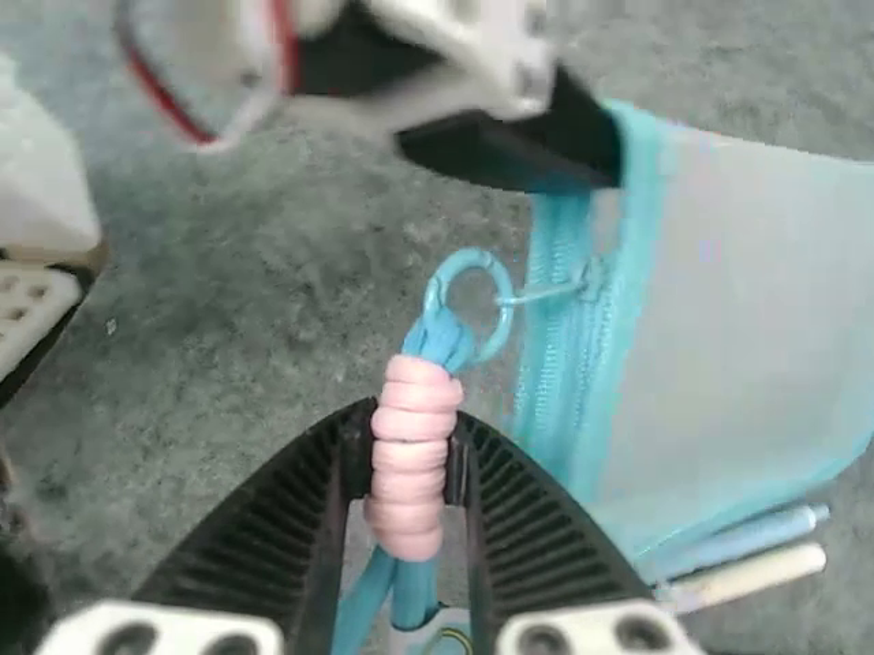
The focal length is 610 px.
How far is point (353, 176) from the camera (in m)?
0.243
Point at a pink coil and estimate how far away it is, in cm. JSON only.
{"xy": [414, 419], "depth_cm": 11.9}
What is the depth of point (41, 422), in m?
0.216
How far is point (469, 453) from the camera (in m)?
0.117
